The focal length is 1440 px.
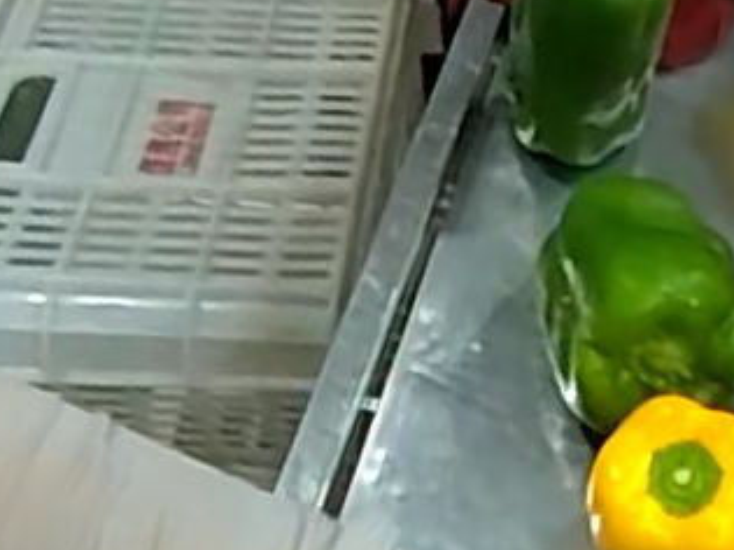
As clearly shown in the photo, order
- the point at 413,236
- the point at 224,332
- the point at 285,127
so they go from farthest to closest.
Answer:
1. the point at 285,127
2. the point at 224,332
3. the point at 413,236

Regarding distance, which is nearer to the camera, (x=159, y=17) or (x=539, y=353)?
(x=539, y=353)

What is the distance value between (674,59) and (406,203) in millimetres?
184

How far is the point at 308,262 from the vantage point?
1020 mm

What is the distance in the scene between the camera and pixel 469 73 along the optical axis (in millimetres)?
739

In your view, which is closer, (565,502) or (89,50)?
(565,502)

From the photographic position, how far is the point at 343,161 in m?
1.091

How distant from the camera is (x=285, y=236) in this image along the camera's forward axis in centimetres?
104.5

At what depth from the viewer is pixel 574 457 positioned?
616mm

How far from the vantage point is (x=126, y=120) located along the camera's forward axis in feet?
3.740

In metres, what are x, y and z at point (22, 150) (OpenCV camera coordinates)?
(-0.252, -0.093, 1.117)

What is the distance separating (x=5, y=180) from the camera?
1089mm

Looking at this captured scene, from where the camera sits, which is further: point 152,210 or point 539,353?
point 152,210

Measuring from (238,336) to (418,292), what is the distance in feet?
1.056

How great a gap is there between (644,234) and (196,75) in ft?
2.091

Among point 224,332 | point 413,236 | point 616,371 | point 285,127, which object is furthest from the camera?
point 285,127

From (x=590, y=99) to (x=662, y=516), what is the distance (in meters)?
0.239

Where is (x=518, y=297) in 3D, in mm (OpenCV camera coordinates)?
(72, 11, 679)

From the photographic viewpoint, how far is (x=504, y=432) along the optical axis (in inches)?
24.90

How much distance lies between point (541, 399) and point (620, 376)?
2.17 inches

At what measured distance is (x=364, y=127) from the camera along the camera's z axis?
1.109 metres

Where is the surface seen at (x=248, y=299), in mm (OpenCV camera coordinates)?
(-79, 16, 1006)

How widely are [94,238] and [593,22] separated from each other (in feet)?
1.636
